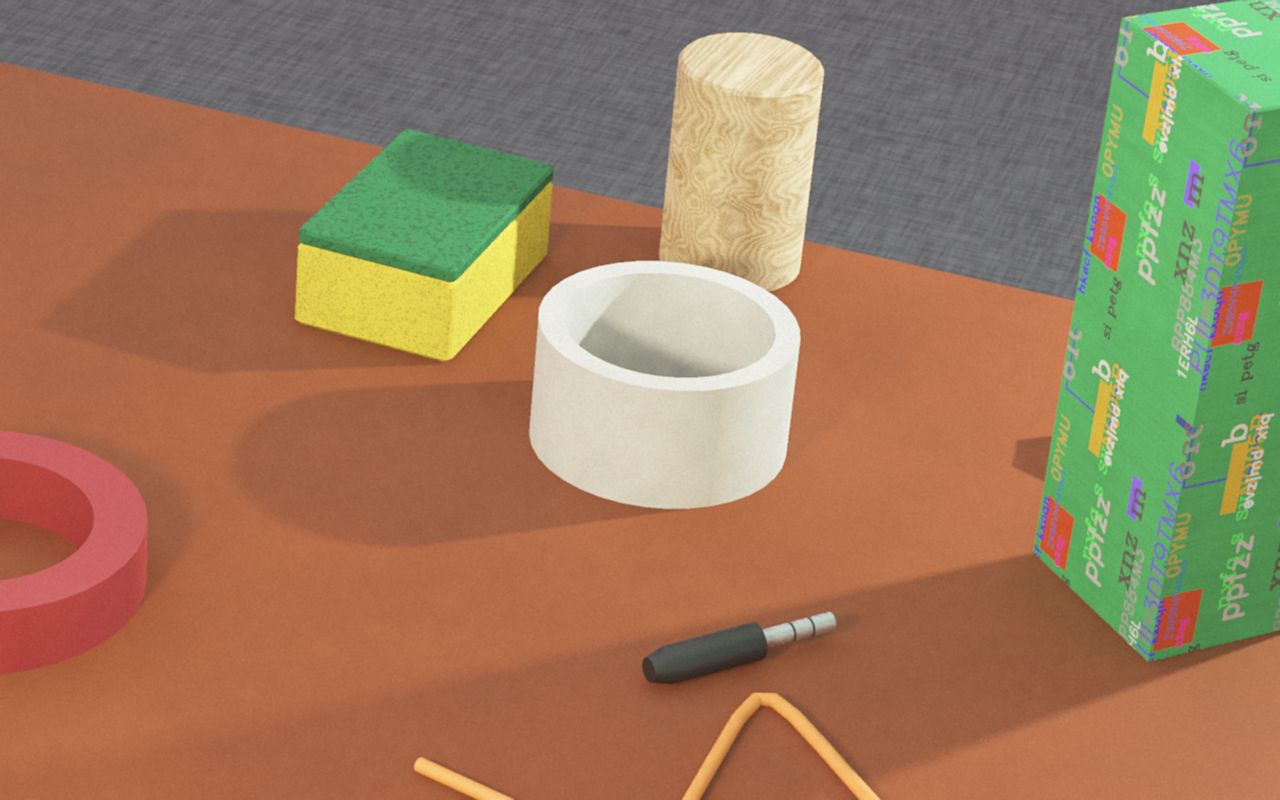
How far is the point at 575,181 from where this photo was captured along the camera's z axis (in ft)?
9.330

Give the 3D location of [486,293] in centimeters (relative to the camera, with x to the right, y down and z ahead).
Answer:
(-5.8, -4.0, 135.7)

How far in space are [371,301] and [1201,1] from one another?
2.041 meters

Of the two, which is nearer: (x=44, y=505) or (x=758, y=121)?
(x=44, y=505)

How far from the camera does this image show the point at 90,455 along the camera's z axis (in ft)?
3.992

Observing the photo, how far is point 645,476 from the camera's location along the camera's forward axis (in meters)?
1.258

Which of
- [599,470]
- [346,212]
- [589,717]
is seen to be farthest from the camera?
[346,212]

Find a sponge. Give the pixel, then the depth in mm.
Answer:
(423, 244), 1333 mm

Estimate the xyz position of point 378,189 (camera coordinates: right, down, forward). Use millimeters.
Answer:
(-99, -80, 1368)

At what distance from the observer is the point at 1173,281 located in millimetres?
1155

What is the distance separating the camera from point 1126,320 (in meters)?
1.183

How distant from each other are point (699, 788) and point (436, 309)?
0.909 ft

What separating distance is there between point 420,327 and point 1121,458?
28.0 centimetres

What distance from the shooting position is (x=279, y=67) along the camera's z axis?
2.976 m

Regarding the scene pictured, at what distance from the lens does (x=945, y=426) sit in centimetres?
133.0

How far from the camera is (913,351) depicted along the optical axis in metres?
1.377

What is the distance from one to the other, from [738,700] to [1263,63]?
0.863ft
